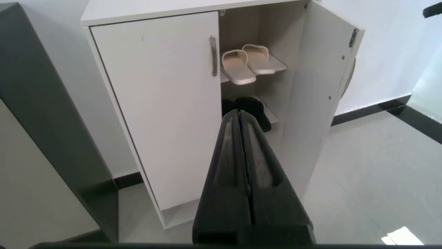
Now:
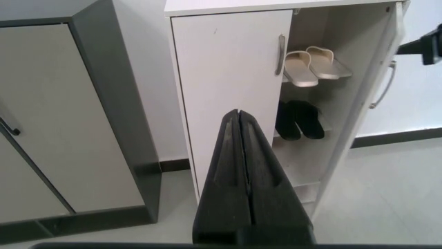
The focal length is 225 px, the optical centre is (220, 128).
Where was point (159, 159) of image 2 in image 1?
[113, 176]
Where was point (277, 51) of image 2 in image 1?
[210, 52]
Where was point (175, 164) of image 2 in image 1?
[130, 179]
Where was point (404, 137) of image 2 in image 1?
[344, 119]
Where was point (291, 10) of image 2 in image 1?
[216, 12]
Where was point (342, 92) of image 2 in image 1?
[281, 85]
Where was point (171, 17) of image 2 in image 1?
[90, 27]
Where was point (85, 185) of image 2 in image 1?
[23, 221]
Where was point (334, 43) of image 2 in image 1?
[269, 40]
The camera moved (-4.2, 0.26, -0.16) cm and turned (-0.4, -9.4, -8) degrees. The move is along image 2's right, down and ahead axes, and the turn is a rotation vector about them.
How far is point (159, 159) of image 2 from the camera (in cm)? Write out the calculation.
Match in image 1: (113, 176)
Lens distortion: small
Corrected for the turn = (113, 176) rotated by (0.4, 9.4, 8) degrees = (150, 160)
Shift in x = 150 − 159 = -9 px, too small to triangulate
Estimated depth ≈ 97.6 cm
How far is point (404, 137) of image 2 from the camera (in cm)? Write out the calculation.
Match in image 1: (344, 119)
Lens distortion: small
Corrected for the turn = (344, 119) rotated by (0.4, 9.4, 8) degrees = (398, 138)
Shift in x = 398 − 404 = -6 px, too small to triangulate
Estimated depth ≈ 107.7 cm
